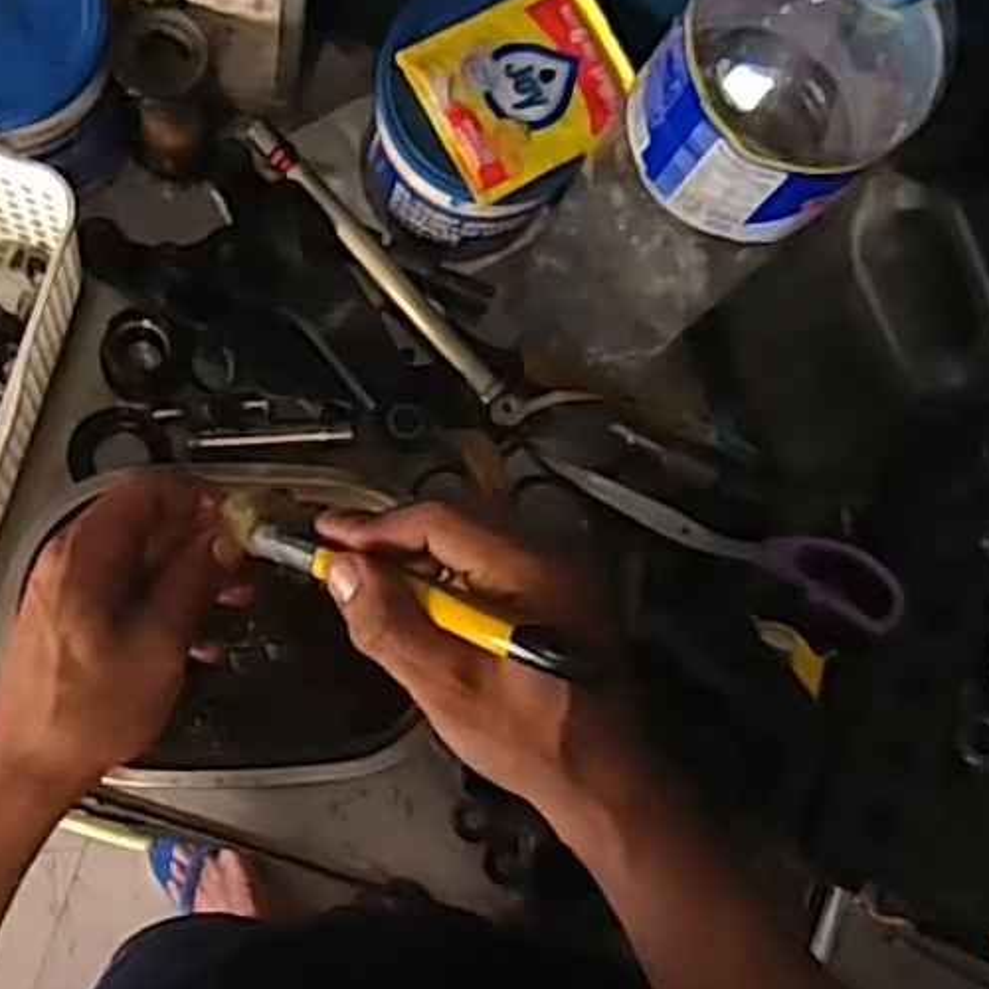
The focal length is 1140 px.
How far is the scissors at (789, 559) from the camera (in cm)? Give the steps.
Edges: (536, 453), (900, 622)
Physical span across the line of sight ≈ 20.4 cm
Span in the image = √((900 - 536)² + (622 - 453)²) = 401 px
Depth = focal length × physical span / span in the image = 1140 × 20.4 / 401 = 58.0 cm
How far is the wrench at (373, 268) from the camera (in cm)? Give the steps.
Edges: (248, 123), (504, 403)
Physical span across the line of sight ≈ 19.3 cm
Span in the image = √((504 - 248)² + (403 - 123)²) = 379 px
Depth = focal length × physical span / span in the image = 1140 × 19.3 / 379 = 58.1 cm
